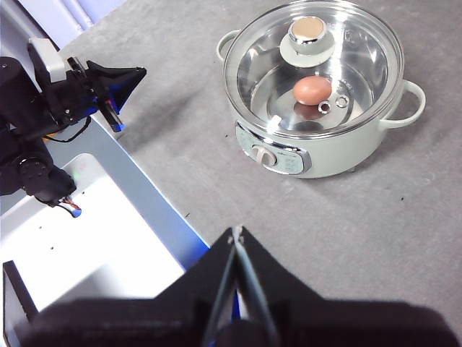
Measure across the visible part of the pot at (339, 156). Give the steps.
Physical size ≈ 23.8 cm
Opposite edges: (234, 125), (400, 47)
Apparent size = √((400 − 234)² + (125 − 47)²) = 183 px
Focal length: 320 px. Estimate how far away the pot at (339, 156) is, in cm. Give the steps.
Distance from the camera = focal length × physical size / apparent size = 320 × 23.8 / 183 = 41.6 cm
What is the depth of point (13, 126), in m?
0.428
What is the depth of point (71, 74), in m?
0.445
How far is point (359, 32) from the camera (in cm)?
46.0
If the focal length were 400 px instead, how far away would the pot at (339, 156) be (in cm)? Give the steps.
Distance from the camera = focal length × physical size / apparent size = 400 × 23.8 / 183 = 52.0 cm
